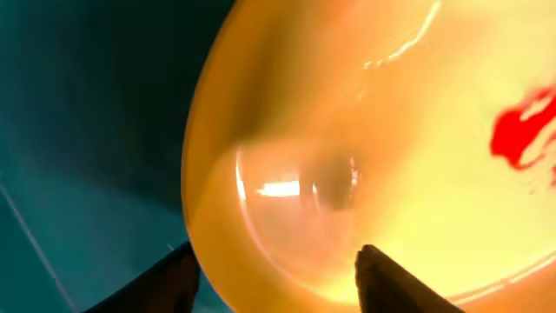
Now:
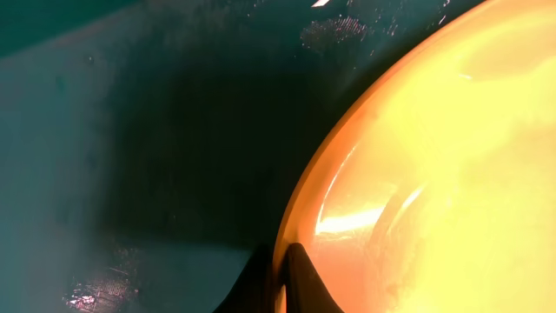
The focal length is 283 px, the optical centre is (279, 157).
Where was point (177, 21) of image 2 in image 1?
out of view
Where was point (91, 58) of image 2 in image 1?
out of view
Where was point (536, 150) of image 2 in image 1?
out of view
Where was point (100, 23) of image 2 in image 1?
out of view
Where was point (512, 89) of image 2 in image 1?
out of view
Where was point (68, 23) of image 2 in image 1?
out of view
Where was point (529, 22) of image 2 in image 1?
out of view
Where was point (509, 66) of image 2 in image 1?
out of view
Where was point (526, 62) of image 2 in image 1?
out of view
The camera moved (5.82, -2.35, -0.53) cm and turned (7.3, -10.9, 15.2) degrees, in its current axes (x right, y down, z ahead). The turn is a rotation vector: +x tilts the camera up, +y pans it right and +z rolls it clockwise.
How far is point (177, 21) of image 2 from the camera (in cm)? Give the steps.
Match in image 1: out of view, so can't triangulate
Estimated depth ~ 7.5 cm
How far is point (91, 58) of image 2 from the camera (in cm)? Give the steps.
Match in image 1: out of view, so can't triangulate
Estimated depth ~ 7.8 cm
